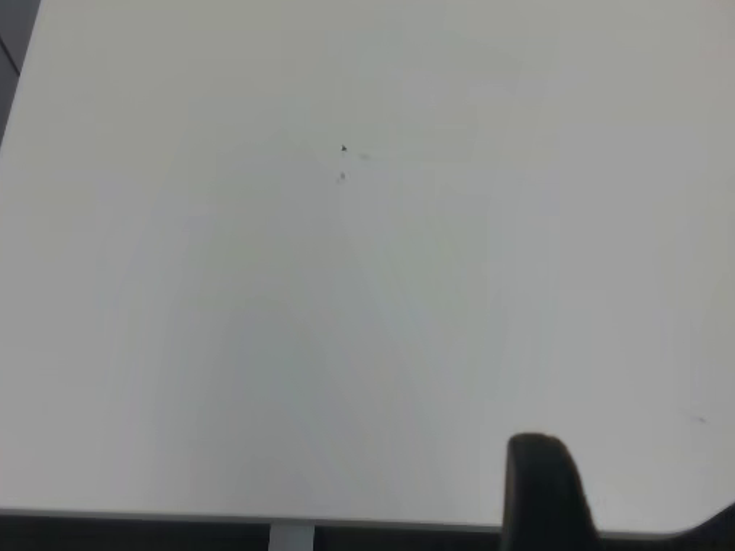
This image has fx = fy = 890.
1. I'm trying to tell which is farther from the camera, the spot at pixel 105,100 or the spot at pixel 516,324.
The spot at pixel 105,100
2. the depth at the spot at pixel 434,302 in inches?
20.2 in
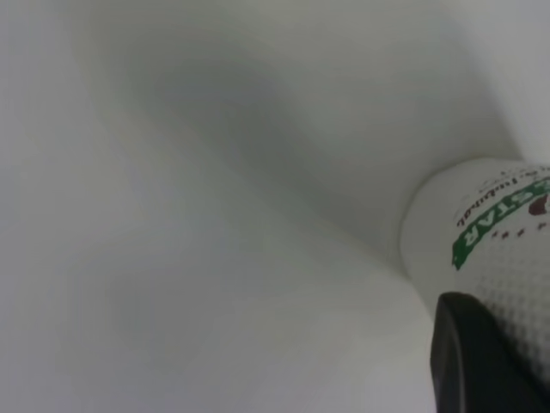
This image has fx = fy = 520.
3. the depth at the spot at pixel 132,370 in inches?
8.4 in
